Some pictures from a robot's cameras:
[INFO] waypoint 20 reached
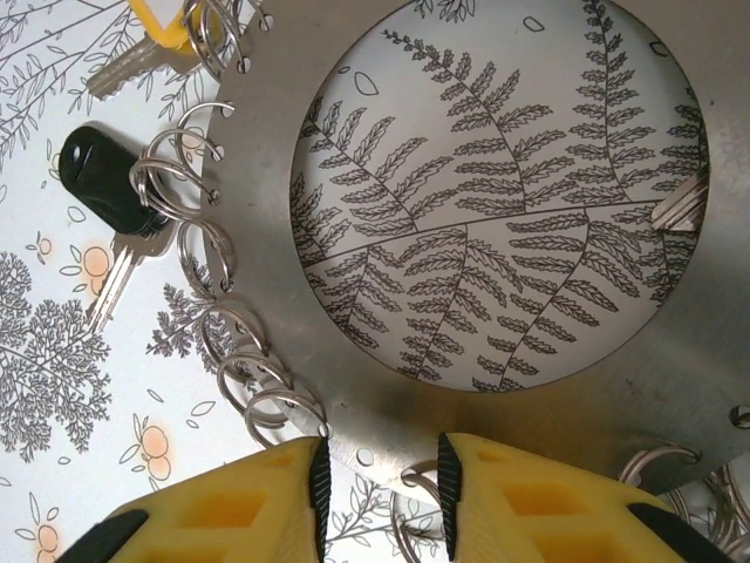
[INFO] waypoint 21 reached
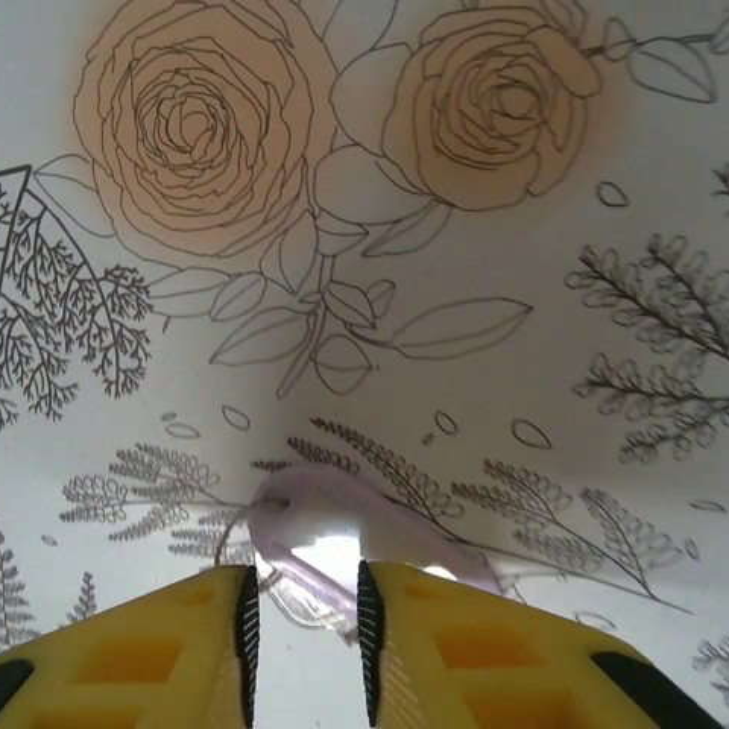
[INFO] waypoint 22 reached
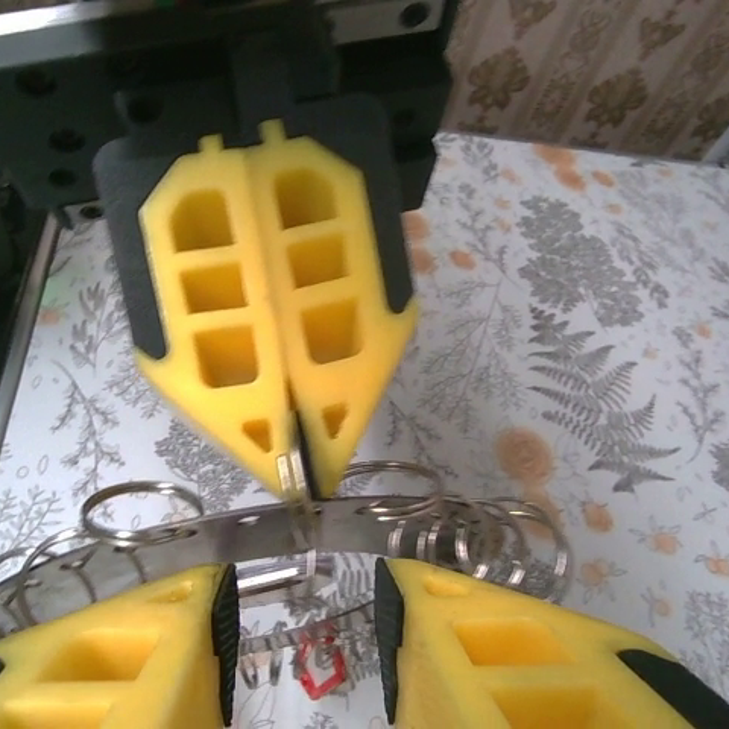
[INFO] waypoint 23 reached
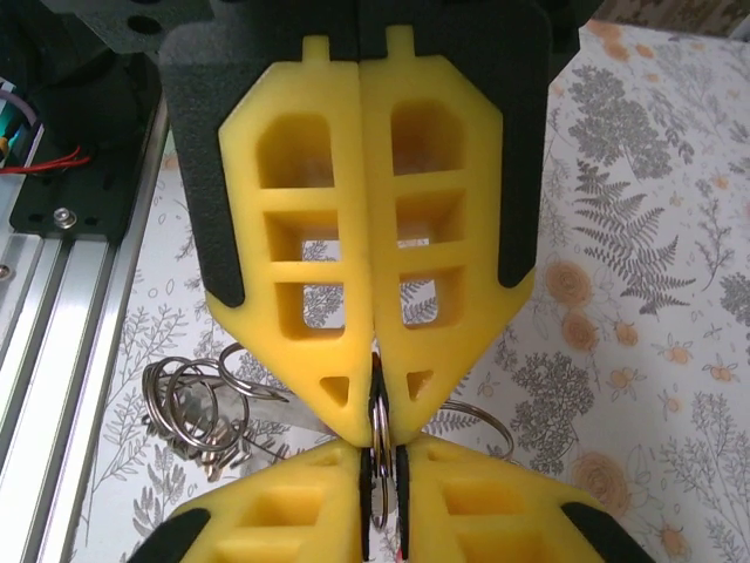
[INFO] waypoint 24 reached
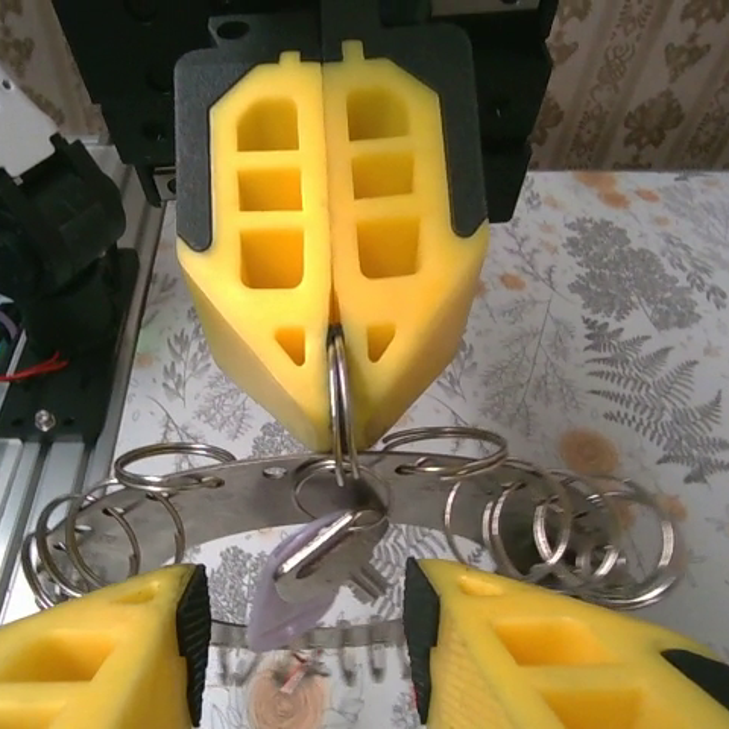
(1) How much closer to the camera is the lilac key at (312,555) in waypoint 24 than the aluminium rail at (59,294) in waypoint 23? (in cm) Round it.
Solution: 19 centimetres
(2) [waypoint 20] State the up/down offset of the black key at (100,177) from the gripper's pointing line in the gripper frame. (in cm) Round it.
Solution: up by 4 centimetres
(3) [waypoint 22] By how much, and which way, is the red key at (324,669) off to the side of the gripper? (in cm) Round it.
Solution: right by 1 centimetre
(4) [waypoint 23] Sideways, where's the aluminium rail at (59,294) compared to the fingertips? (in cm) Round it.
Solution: left by 21 centimetres
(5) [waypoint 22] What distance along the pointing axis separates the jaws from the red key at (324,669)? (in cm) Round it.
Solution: approximately 13 centimetres
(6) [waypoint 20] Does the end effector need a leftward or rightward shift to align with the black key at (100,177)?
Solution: left
